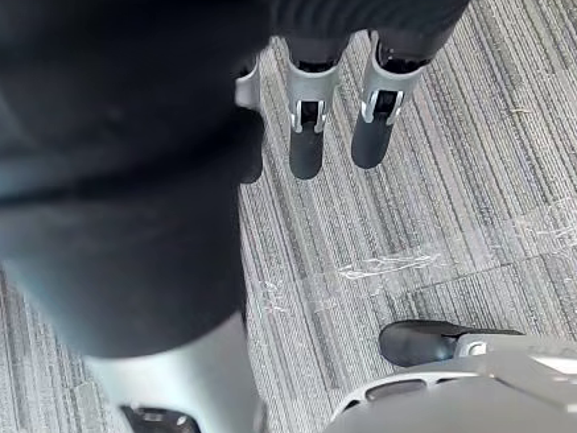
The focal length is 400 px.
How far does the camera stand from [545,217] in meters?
0.549

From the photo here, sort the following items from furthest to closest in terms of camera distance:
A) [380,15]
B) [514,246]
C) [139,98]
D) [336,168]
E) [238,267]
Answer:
1. [336,168]
2. [514,246]
3. [380,15]
4. [238,267]
5. [139,98]

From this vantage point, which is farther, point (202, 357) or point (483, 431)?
point (483, 431)

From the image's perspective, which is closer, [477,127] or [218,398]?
[218,398]

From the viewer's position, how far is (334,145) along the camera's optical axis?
0.655m

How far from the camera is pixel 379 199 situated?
615mm

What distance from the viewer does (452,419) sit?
0.337ft

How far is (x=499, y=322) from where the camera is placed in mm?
534

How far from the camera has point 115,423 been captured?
2.177 ft

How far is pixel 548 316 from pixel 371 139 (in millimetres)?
463

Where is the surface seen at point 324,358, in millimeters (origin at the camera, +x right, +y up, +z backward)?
(54, -214, -586)

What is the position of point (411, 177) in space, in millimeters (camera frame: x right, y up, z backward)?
(178, 55, -609)

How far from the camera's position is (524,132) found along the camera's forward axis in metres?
0.580

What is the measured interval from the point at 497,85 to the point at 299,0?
619mm

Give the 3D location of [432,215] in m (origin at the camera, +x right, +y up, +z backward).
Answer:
(0.203, -0.001, -0.588)

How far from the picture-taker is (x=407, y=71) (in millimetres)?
152

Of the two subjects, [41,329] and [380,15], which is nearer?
[380,15]

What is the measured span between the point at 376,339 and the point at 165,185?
572 mm

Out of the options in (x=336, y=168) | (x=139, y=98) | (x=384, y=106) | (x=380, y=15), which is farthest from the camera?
(x=336, y=168)

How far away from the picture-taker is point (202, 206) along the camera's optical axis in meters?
0.053

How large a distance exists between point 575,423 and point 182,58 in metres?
0.155

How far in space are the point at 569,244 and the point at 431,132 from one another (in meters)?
0.233

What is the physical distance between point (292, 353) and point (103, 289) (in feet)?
1.933
